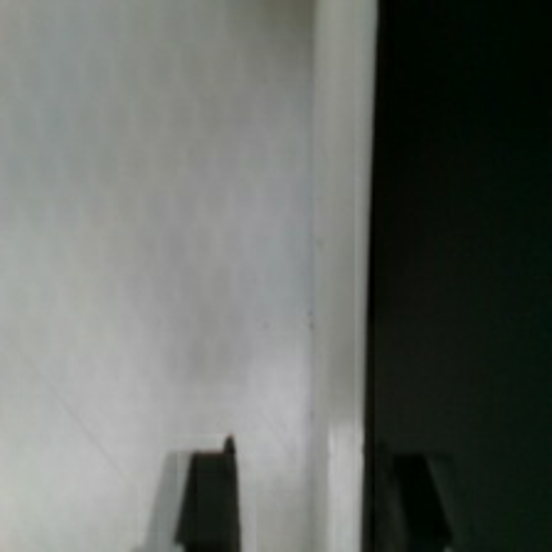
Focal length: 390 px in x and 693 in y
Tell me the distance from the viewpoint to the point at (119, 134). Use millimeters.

About 94 mm from the camera.

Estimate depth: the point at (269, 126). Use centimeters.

It's roughly 9.5 cm from the lens.

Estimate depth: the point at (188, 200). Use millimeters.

It's about 98 mm away.

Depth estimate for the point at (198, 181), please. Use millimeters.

About 97 mm.

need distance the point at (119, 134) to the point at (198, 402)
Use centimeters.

Close to 4.5 cm.

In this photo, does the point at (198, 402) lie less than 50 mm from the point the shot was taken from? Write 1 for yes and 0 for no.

0

